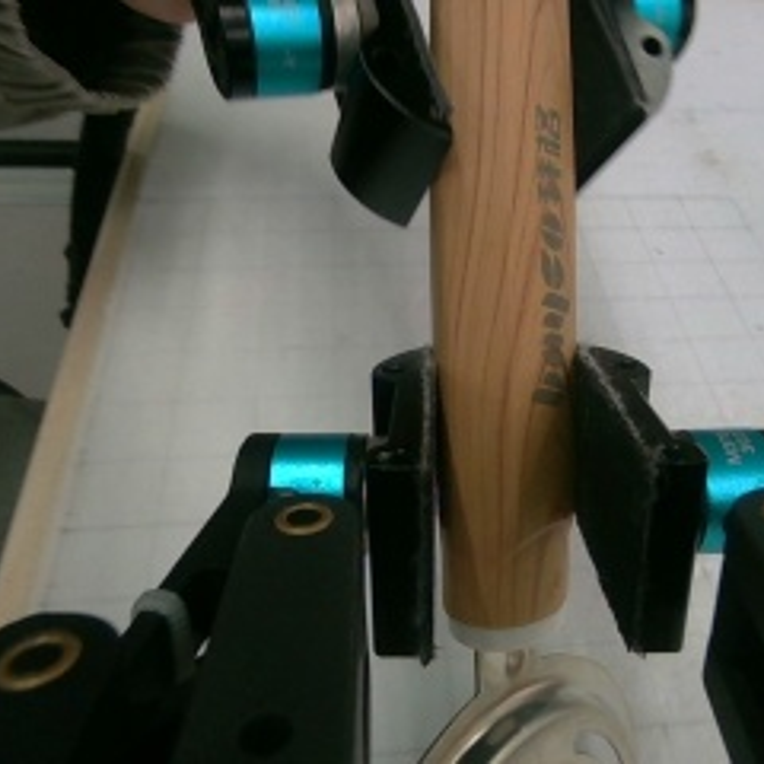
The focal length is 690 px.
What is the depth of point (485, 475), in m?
0.086
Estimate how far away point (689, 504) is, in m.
0.070
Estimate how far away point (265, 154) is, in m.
0.290
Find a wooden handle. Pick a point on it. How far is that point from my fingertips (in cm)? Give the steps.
Where the fingertips would meet: at (489, 421), depth ~ 11.2 cm
Wooden handle: at (523, 520), depth ~ 8.6 cm
Ahead = object depth - fingertip depth = 8.6 - 11.2 = -2.6 cm
Right of the fingertips ~ 0.2 cm
Down from the fingertips ~ 1.1 cm
Total distance = sqrt(ahead**2 + right**2 + down**2) = sqrt((-2.6)**2 + 0.2**2 + 1.1**2) = 2.8 cm
